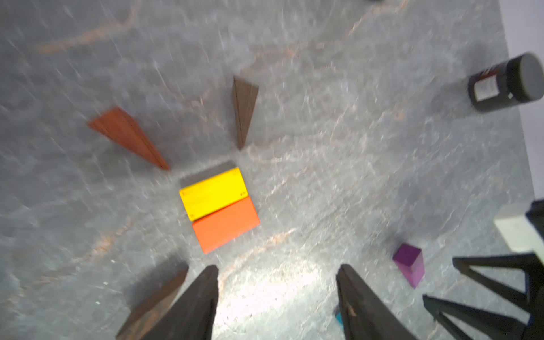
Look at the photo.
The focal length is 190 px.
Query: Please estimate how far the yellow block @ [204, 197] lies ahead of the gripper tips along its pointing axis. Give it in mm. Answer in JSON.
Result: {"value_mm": 90}
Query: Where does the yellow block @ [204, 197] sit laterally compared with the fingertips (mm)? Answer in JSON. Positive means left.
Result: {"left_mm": 67}
